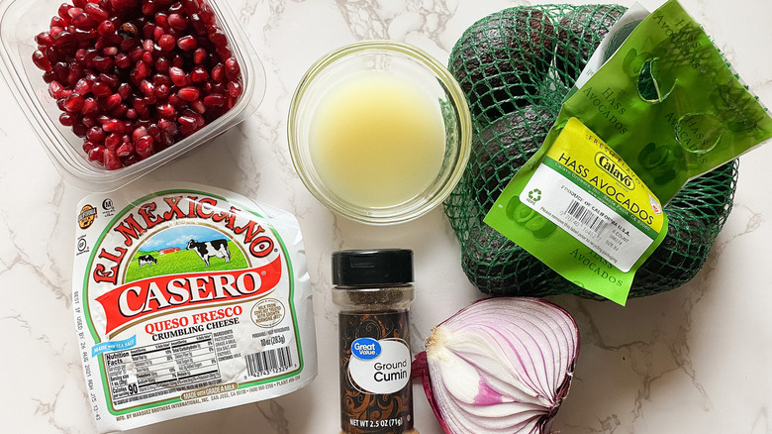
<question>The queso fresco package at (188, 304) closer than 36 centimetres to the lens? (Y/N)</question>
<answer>N</answer>
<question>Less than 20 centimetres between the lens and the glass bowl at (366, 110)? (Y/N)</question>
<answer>N</answer>
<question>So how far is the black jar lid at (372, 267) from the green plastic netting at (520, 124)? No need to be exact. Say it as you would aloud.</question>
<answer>eleven centimetres</answer>
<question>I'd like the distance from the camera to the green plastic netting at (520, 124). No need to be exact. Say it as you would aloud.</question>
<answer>forty-six centimetres</answer>
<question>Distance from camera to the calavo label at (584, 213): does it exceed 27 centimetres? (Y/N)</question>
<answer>Y</answer>
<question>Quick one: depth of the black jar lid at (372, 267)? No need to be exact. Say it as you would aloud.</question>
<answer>forty-five centimetres</answer>
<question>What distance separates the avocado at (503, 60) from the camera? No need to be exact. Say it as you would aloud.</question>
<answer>forty-six centimetres</answer>
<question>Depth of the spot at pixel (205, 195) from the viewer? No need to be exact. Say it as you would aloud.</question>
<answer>forty-nine centimetres</answer>
